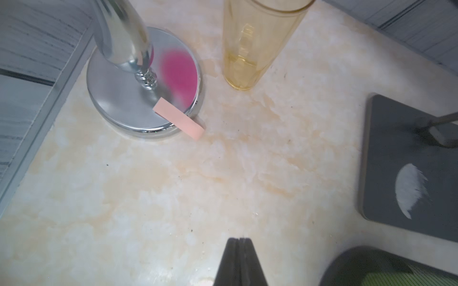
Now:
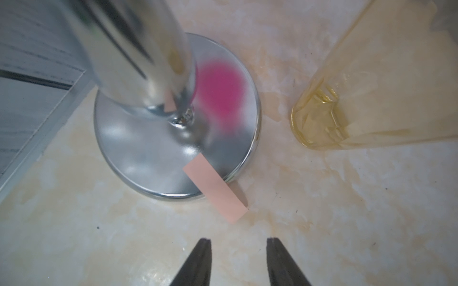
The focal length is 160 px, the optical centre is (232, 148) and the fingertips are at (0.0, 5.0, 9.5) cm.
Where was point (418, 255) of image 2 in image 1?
[316, 142]
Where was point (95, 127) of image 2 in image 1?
[90, 97]
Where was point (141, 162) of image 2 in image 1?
[127, 112]
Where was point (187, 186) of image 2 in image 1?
[161, 122]
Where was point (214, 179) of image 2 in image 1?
[178, 113]
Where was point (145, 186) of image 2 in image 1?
[133, 126]
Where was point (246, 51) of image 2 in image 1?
[185, 34]
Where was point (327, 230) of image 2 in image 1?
[260, 138]
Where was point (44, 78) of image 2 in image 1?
[34, 76]
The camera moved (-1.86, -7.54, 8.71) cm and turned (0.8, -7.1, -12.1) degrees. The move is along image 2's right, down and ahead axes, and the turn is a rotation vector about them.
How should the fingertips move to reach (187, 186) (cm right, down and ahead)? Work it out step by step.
In image 1: (161, 122)
Lens distortion: small
With the camera's turn undone = (161, 122) rotated by (-0.8, 7.1, 12.1) degrees = (190, 114)
Shift in y = 114 - 186 = -72 px
Pixels from centre = 114 - 148 = -34 px
Depth = (focal length * move down - pixels from centre * move ahead) / shift = (160 * (-7.54) - (-34) * 8.71) / (-72) = (-1206.4 - (-296.14)) / (-72) = -910.26 / (-72) = 12.6 cm
Right of the camera ≈ -3.6 cm
Down from the camera ≈ 2.8 cm
From the fingertips = (right, down, depth) - fingertips = (-3.6, 2.8, 12.6) - (0.0, 5.0, 9.5) = (-3.6, -2.2, 3.1) cm
Between the fingers? no
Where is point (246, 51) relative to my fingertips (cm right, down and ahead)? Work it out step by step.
In image 1: (185, 34)
Lens distortion: small, but non-square pixels can throw off triangulation
Depth ≈ 17.7 cm
Right of the camera ≈ 1.5 cm
Down from the camera ≈ -10.0 cm
From the fingertips = (right, down, depth) - fingertips = (1.5, -10.0, 17.7) - (0.0, 5.0, 9.5) = (1.5, -15.0, 8.2) cm
Between the fingers? no
